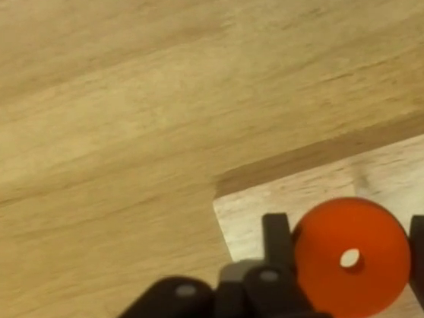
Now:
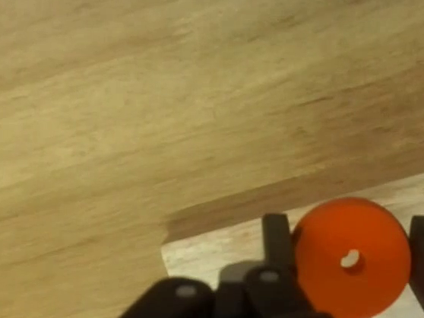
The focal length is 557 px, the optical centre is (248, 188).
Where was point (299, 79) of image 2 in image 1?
[324, 60]
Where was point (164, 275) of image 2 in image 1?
[213, 226]
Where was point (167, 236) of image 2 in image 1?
[217, 193]
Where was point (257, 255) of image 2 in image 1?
[293, 204]
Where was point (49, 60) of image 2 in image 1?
[117, 49]
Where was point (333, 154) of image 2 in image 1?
[353, 120]
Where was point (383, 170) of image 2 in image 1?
[394, 132]
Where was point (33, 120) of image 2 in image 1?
[104, 100]
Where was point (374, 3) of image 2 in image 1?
out of view
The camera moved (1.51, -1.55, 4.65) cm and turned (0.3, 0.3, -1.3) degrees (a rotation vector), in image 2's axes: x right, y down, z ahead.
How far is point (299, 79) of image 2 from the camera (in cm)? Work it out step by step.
Same point in image 1: (324, 60)
Lens distortion: small
Without the rotation = (324, 60) rotated by (-0.3, -0.3, 1.3) degrees = (324, 65)
Parallax in x = 324 - 299 = 25 px
Pixels from centre = 324 - 248 = 76 px
Depth = (focal length * move right - pixels from centre * move ahead) / parallax = (557 * 1.51 - 76 * 4.65) / 25 = (841.07 - 353.4) / 25 = 487.67 / 25 = 19.5 cm
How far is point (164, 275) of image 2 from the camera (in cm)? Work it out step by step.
Same point in image 1: (213, 226)
Lens distortion: small
Without the rotation = (213, 226) rotated by (-0.3, -0.3, 1.3) degrees = (209, 228)
Parallax in y = 228 - 275 = -47 px
Pixels from centre = 228 - 188 = 40 px
Depth = (focal length * move down - pixels from centre * move ahead) / parallax = (557 * (-1.55) - 40 * 4.65) / (-47) = (-863.35 - 186) / (-47) = -1049.35 / (-47) = 22.3 cm
